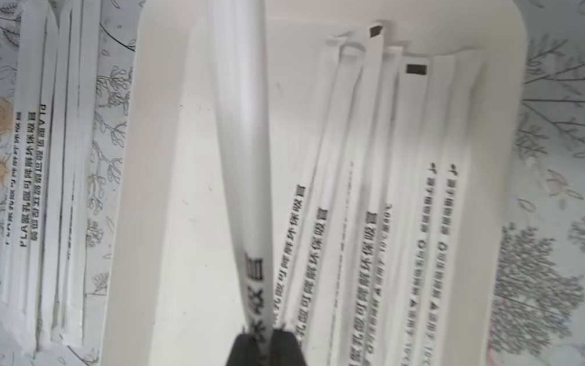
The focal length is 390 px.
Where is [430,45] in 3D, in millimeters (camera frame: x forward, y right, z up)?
(200, 71, 67)

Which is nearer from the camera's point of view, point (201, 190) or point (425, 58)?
point (425, 58)

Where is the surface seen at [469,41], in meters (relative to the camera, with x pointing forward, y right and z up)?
(0.195, 0.088, 0.067)

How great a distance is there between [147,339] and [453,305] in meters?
0.179

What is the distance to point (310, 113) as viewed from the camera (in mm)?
219

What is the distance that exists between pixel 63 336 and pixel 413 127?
0.265 metres

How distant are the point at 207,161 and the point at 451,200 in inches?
5.41

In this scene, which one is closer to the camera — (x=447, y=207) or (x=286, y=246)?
(x=447, y=207)

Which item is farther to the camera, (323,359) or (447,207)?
(323,359)

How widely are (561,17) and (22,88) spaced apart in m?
0.336

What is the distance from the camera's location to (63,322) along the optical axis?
0.272m

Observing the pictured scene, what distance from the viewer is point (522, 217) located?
206 millimetres

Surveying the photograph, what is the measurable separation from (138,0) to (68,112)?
87 mm

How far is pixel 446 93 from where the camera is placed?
0.201 metres

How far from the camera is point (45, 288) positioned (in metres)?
0.271

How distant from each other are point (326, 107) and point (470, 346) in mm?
125

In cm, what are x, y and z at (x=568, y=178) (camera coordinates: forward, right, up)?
(20.0, 13.3, 0.4)

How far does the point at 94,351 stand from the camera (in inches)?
10.62

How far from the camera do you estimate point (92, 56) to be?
0.249 meters

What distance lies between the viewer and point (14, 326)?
282 mm

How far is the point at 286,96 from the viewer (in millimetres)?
222
